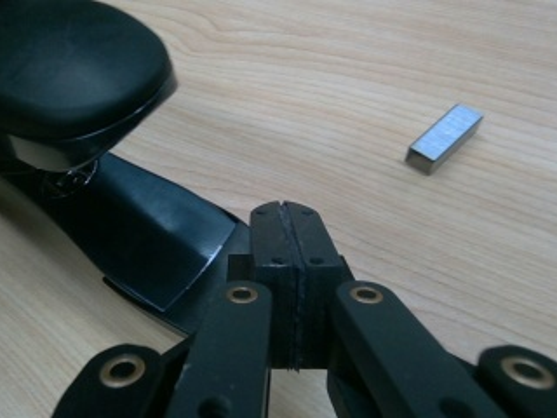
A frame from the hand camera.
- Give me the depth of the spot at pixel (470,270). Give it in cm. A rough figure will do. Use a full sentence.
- The z-distance from the camera to the spot at pixel (470,270) is 14 centimetres.
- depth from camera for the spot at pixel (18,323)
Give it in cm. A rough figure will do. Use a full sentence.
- Relative to the camera, the spot at pixel (18,323) sits at a depth of 15 centimetres.
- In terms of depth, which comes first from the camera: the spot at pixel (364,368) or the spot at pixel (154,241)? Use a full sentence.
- Checking the spot at pixel (364,368) against the spot at pixel (154,241), the one with less depth is the spot at pixel (364,368).
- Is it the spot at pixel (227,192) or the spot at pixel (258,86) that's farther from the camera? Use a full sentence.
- Between the spot at pixel (258,86) and the spot at pixel (227,192), the one that lies farther from the camera is the spot at pixel (258,86).
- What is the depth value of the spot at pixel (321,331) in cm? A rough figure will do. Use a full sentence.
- The depth at the spot at pixel (321,331) is 8 centimetres.
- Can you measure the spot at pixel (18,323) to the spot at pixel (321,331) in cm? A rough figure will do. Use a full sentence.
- The actual distance between the spot at pixel (18,323) and the spot at pixel (321,331) is close to 14 centimetres.
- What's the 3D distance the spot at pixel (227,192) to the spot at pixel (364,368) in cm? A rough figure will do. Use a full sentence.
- In the real scene, the spot at pixel (227,192) and the spot at pixel (364,368) are separated by 13 centimetres, point to point.
